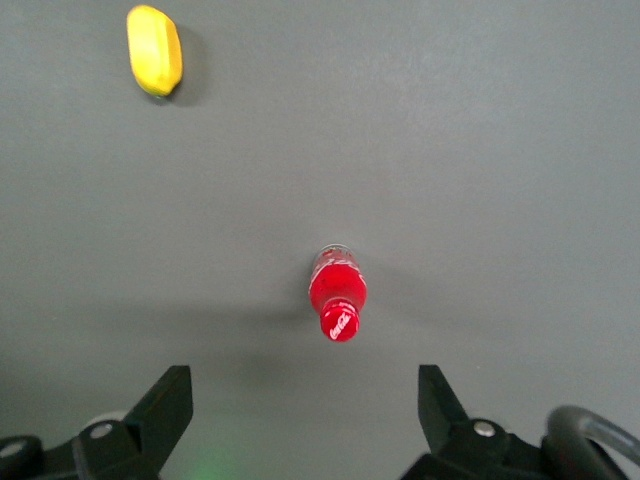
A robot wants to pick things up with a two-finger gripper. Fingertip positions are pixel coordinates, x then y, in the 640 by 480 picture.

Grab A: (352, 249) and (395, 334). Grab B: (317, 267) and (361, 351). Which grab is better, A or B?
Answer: B

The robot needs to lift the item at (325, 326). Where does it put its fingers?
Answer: [[304, 305], [369, 296]]

